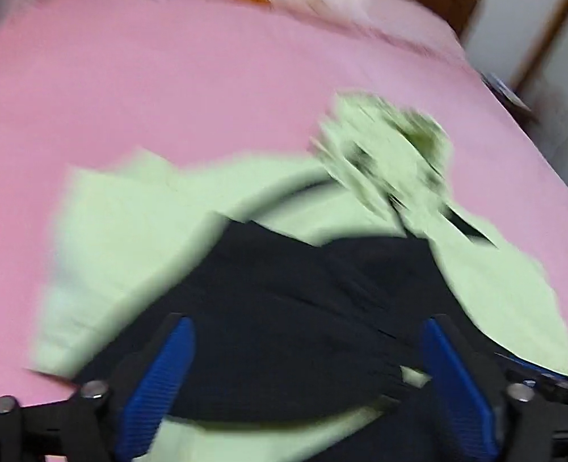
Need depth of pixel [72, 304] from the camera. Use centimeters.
Somewhere near 24 centimeters.

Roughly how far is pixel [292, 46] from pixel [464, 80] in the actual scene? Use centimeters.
Just about 84 centimeters.

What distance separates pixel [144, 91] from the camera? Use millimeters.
Roughly 492 millimeters.

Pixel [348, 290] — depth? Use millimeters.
I'd say 324 millimeters.

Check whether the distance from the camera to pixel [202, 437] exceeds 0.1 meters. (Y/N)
Y

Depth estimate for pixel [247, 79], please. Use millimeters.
Approximately 606 millimeters.

